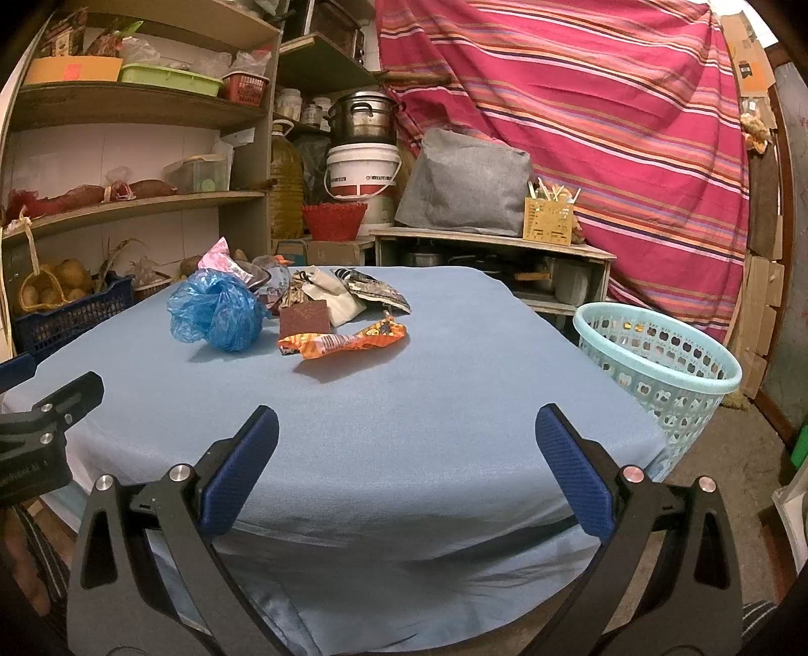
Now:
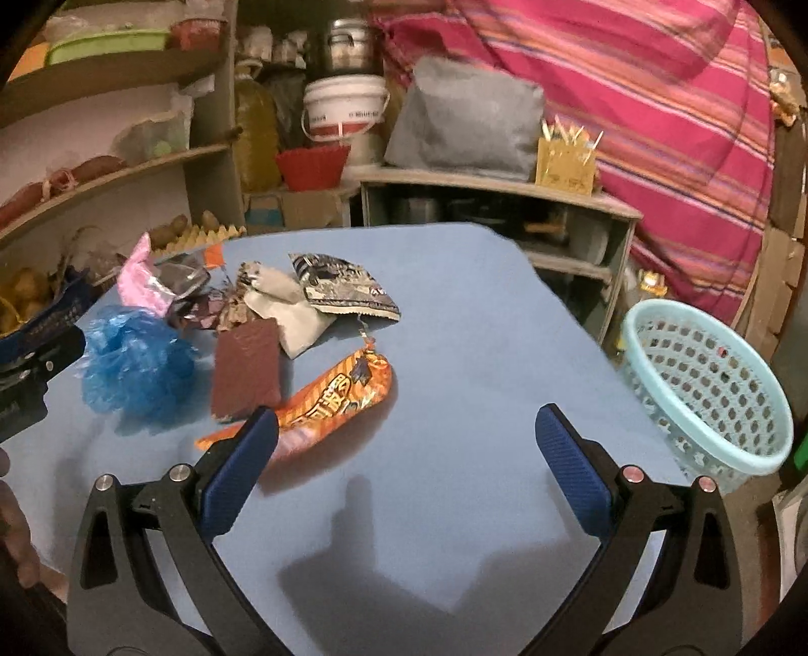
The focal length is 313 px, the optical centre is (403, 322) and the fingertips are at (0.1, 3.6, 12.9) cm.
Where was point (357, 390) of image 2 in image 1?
[384, 337]
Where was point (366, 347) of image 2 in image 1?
[389, 319]
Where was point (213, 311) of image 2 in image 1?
[271, 301]
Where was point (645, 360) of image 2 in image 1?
[598, 336]
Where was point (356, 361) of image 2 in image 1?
[382, 323]
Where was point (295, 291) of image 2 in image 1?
[339, 287]
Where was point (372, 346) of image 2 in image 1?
[393, 320]
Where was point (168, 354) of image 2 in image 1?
[255, 304]
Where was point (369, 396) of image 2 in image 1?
[392, 337]
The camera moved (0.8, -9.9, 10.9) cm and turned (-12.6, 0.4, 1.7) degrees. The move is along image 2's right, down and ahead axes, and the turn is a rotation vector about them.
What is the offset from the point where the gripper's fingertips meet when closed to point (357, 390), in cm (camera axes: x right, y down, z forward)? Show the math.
Same point in image 1: (384, 337)
Lens distortion: small
Without the rotation = (384, 337) rotated by (12.6, -0.4, -1.7) degrees = (381, 268)
Disparity in y = 268 − 390 = -122 px
Pixels from centre = 268 − 322 = -54 px
Depth = (focal length × move down − pixels from centre × move ahead) / disparity = (313 × (-9.9) − (-54) × 10.9) / (-122) = (-3098.7 − (-588.6)) / (-122) = -2510.1 / (-122) = 20.6 cm
Right of the camera = (x − centre x) × depth / focal length = (357 − 403) × 20.6 / 313 = -3.0 cm
Down from the camera = (y − centre y) × depth / focal length = (390 − 322) × 20.6 / 313 = 4.5 cm
From the fingertips = (right, down, depth) − fingertips = (-3.0, 4.5, 20.6) − (0.1, 3.6, 12.9) = (-3.1, 0.9, 7.7) cm
Would closing now pinch that exact spot? no
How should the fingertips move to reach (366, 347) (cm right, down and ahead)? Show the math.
Same point in image 1: (389, 319)
Lens distortion: small
Without the rotation = (389, 319) rotated by (12.6, -0.4, -1.7) degrees = (385, 249)
Disparity in y = 249 − 347 = -98 px
Pixels from centre = 249 − 322 = -73 px
Depth = (focal length × move down − pixels from centre × move ahead) / disparity = (313 × (-9.9) − (-73) × 10.9) / (-98) = (-3098.7 − (-795.7)) / (-98) = -2303 / (-98) = 23.5 cm
Right of the camera = (x − centre x) × depth / focal length = (366 − 403) × 23.5 / 313 = -2.8 cm
Down from the camera = (y − centre y) × depth / focal length = (347 − 322) × 23.5 / 313 = 1.9 cm
From the fingertips = (right, down, depth) − fingertips = (-2.8, 1.9, 23.5) − (0.1, 3.6, 12.9) = (-2.9, -1.7, 10.6) cm
Would closing now pinch that exact spot? no
